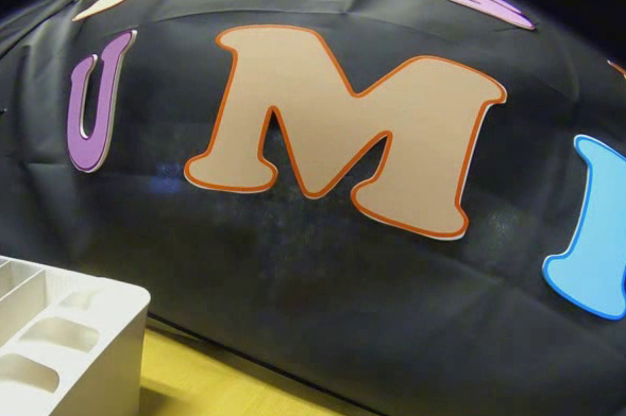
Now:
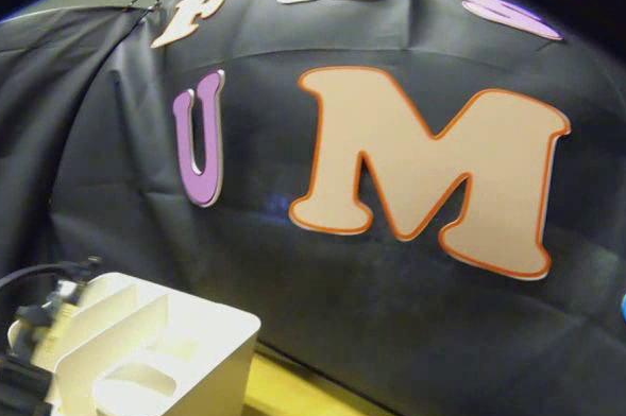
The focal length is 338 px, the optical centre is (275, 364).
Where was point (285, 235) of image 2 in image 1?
[179, 198]
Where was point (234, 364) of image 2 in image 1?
[124, 344]
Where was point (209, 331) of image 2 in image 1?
[94, 310]
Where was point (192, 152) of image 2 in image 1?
[82, 116]
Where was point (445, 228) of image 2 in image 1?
[358, 186]
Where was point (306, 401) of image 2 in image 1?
[208, 377]
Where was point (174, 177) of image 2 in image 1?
[60, 145]
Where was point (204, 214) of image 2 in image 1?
[89, 181]
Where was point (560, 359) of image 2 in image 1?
[480, 319]
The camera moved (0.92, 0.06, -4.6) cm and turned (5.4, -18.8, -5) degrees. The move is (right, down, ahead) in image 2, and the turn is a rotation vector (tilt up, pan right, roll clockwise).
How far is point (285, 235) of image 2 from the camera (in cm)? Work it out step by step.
Match in image 1: (179, 198)
Lens distortion: too large to triangulate
Depth ≈ 49.8 cm
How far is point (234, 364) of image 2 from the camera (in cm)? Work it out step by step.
Match in image 1: (124, 344)
Lens distortion: too large to triangulate
Depth ≈ 40.7 cm
